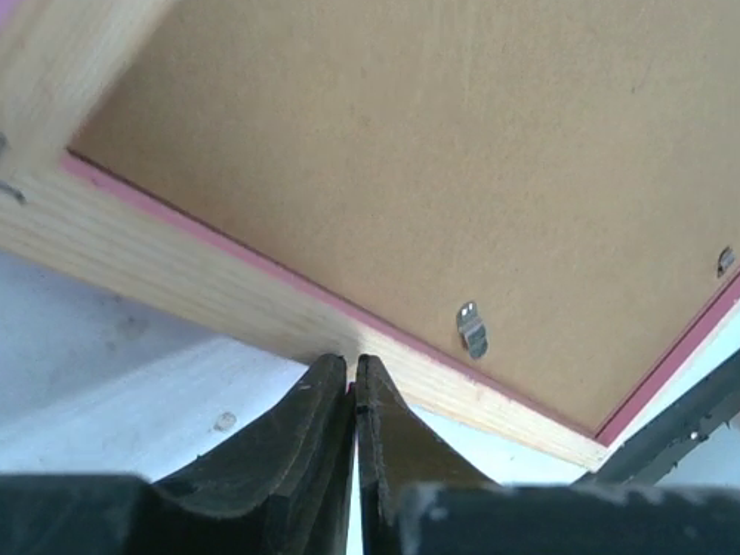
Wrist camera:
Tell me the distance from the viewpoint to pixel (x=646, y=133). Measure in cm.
~20.4 centimeters.
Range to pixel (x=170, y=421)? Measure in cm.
~15.8 centimeters.
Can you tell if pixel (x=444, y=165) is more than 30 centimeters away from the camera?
No.
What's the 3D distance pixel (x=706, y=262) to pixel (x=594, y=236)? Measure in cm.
~11.7 centimeters.
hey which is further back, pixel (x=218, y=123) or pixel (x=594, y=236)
Pixel (x=594, y=236).
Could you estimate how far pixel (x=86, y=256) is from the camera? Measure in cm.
~10.5 centimeters.
